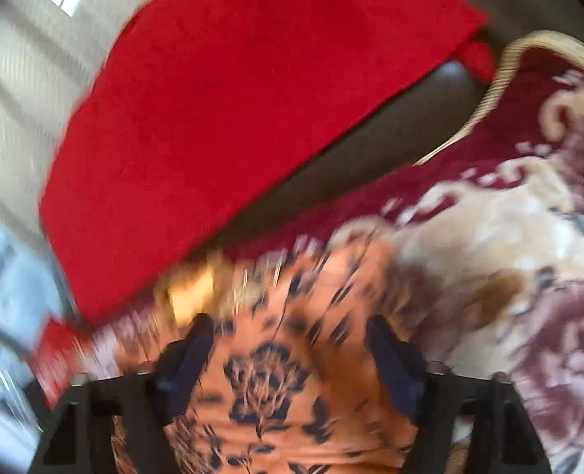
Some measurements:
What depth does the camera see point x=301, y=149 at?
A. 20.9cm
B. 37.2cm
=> B.
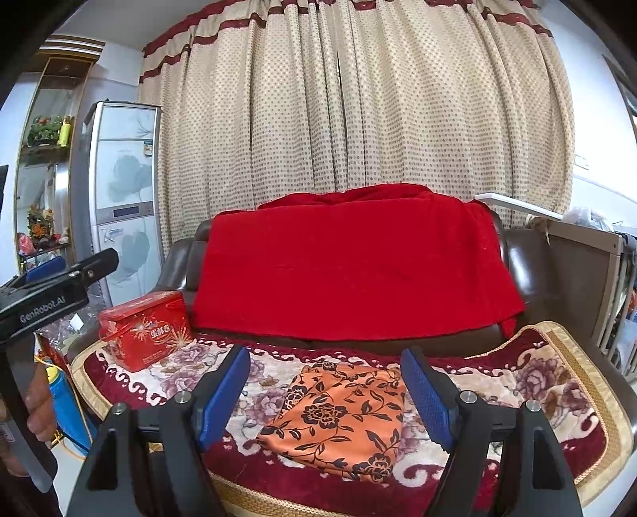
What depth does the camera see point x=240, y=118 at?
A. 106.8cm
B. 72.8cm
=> A.
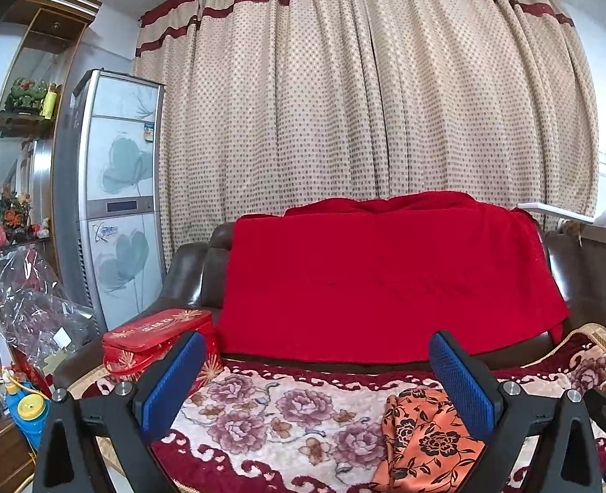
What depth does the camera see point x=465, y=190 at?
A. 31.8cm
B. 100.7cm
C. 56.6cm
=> B.
